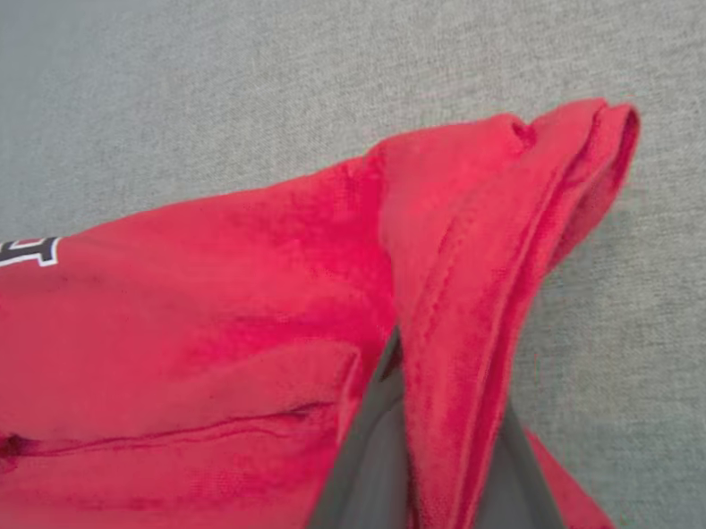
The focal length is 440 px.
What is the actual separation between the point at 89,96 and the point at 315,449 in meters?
0.230

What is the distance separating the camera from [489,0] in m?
0.152

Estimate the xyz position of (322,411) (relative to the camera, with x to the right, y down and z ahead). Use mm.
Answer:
(-10, 49, 148)

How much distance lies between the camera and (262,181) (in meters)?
0.181

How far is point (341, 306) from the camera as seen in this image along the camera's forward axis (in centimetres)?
14.6

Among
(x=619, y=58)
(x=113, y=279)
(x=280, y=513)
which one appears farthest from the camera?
(x=113, y=279)

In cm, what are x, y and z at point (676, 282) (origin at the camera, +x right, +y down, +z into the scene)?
(8.6, 0.5, 10.6)

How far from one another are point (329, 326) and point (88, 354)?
0.117m

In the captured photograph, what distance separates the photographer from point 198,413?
0.167 m

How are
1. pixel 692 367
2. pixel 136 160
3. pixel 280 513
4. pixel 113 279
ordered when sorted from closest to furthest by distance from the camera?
pixel 692 367
pixel 280 513
pixel 113 279
pixel 136 160

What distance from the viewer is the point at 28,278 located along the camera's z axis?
0.702 feet

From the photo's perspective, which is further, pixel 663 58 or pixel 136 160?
pixel 136 160

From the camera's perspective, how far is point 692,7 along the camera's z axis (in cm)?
11.9

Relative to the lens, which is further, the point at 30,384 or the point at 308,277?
the point at 30,384

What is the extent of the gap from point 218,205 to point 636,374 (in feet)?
0.505

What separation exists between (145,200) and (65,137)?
0.087 m

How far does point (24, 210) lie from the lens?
0.852ft

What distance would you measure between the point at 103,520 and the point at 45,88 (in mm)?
246

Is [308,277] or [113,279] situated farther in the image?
[113,279]

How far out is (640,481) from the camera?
0.338ft

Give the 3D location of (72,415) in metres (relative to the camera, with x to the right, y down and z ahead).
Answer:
(-0.115, 0.063, 0.195)

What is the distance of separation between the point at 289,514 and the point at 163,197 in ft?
0.463

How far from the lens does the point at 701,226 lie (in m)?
0.105
